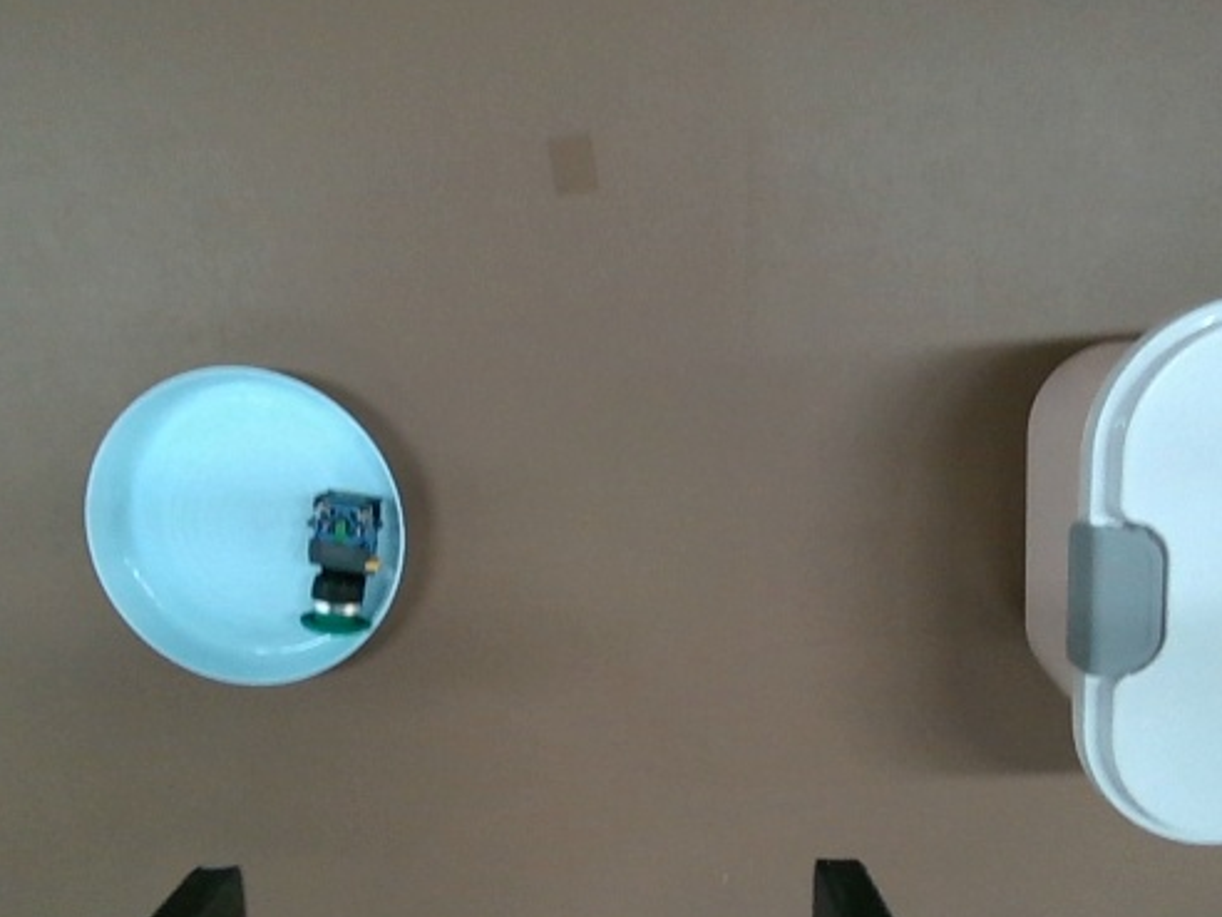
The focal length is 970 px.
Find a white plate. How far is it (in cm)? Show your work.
Location: (209, 470)
Opposite edges: (88, 526), (403, 526)
Apparent size = 403 - 88 = 315 px
Actual size: about 18.4 cm
Depth = focal length * actual size / apparent size = 970 * 18.4 / 315 = 56.7 cm
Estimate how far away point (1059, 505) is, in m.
0.436
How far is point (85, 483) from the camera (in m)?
0.564
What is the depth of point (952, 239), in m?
0.516
